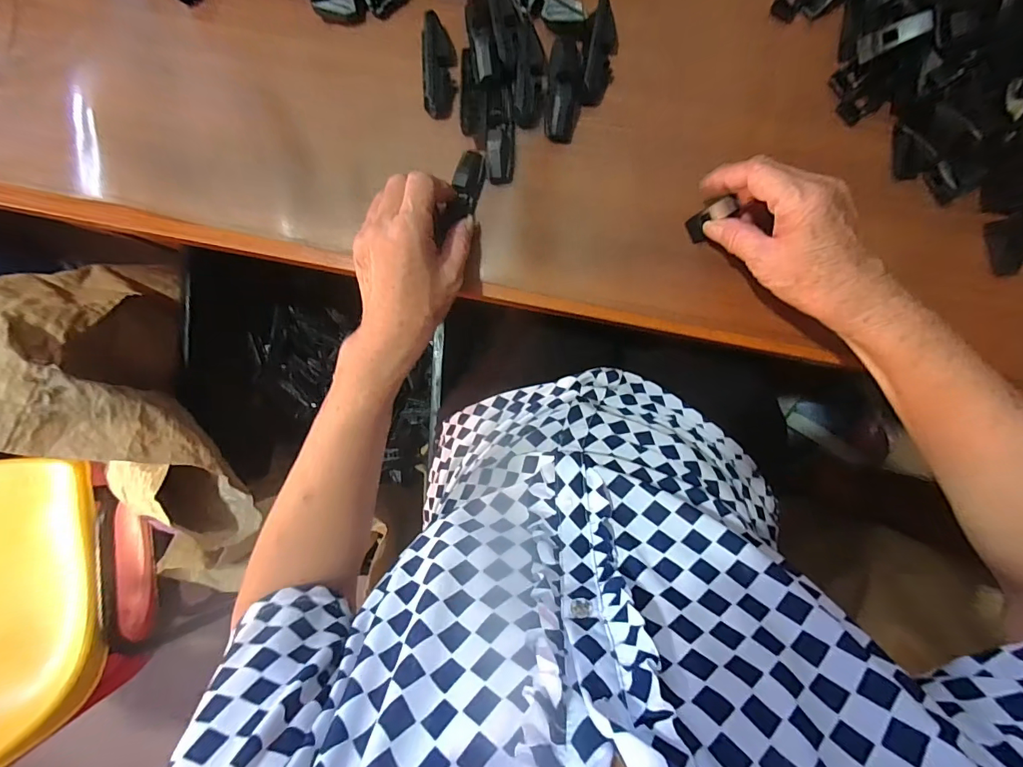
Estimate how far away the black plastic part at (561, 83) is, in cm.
34.4
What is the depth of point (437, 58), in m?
0.342
